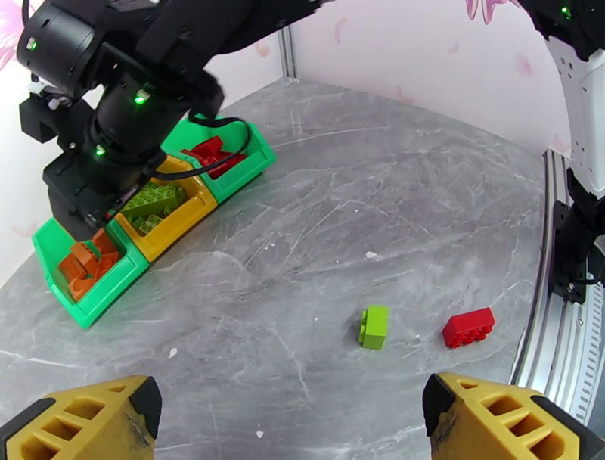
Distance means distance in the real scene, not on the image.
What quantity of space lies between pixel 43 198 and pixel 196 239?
1.169ft

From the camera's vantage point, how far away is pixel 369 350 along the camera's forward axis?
0.29 metres

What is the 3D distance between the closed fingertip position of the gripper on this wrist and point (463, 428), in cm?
5.1

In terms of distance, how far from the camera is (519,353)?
25.2cm

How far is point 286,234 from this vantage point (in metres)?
0.40

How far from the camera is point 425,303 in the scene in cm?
31.5

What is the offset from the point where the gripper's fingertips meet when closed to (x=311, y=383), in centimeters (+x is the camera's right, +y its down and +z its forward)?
(1.5, 8.6, 18.3)

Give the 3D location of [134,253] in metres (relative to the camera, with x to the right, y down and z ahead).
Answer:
(-0.189, 0.017, 0.344)

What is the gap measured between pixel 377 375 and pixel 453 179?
330 millimetres

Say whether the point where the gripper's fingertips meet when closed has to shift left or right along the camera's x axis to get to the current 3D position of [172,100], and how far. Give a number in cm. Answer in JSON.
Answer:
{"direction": "left", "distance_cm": 6.6}

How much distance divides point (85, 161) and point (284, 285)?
0.24 meters

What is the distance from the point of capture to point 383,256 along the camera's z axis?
14.30 inches

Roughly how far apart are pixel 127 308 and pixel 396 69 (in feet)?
2.42

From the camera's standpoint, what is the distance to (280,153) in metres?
0.53

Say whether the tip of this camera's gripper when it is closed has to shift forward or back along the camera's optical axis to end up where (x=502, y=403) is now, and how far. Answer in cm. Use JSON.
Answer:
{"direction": "back", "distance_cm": 2.6}

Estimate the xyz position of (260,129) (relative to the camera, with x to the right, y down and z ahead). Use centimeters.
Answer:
(-6.4, -21.6, 59.4)

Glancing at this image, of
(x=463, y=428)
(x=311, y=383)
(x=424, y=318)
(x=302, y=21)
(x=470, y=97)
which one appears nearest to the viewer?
(x=463, y=428)

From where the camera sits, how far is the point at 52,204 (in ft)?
0.67

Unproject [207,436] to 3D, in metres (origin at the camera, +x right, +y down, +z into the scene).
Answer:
(-0.080, 0.183, 0.244)

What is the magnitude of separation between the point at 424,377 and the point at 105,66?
1.142 ft

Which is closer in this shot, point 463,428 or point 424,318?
point 463,428

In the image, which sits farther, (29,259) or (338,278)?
(29,259)

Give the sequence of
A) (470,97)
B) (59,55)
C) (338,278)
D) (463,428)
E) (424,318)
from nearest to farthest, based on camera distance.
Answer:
1. (463,428)
2. (59,55)
3. (424,318)
4. (338,278)
5. (470,97)

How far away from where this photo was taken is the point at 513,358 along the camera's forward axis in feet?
0.82

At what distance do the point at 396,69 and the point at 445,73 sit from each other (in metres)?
0.12

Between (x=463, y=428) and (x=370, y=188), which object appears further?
(x=370, y=188)

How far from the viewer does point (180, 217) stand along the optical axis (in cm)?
38.3
